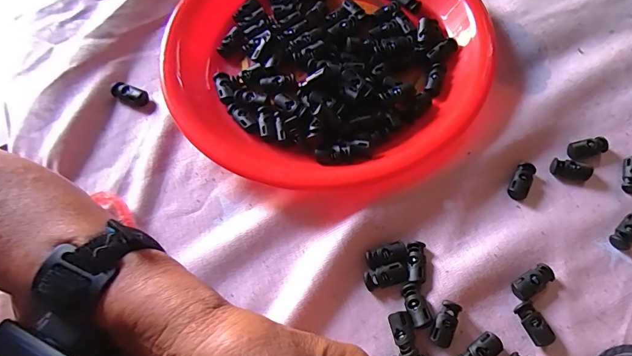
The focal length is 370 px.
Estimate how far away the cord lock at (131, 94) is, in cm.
29.6
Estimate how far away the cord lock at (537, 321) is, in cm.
23.1
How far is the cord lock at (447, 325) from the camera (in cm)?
22.9
